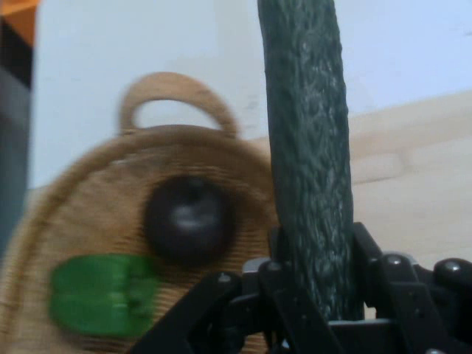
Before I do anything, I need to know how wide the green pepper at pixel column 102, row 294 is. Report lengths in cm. Best guess: 8.3 cm.
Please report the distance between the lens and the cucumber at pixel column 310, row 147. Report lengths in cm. The depth is 15.8 cm.
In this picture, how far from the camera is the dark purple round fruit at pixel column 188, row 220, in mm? Approximately 348 mm.
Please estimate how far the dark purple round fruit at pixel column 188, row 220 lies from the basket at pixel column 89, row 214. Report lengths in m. Approximately 0.094 m.
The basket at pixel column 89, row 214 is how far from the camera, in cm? Maybe 38.3 cm.
